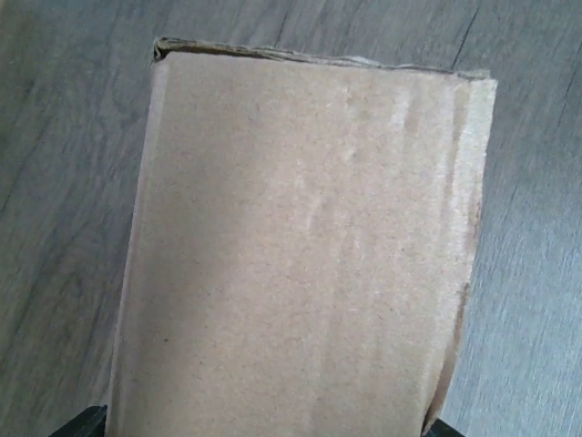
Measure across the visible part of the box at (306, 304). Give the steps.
Actual span ≈ 6.0 cm
Edges: (124, 282), (460, 323)
Span in the image = √((460 − 124)² + (323 − 282)²) = 338 px
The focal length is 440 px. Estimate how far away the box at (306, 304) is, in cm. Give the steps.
Distance = focal length × actual span ÷ span in the image = 440 × 6.0 ÷ 338 = 7.8 cm
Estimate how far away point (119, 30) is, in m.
0.286
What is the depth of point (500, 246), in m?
0.232
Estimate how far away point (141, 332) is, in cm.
7.9
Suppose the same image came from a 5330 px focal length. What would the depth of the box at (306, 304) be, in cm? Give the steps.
Distance = focal length × actual span ÷ span in the image = 5330 × 6.0 ÷ 338 = 94.6 cm
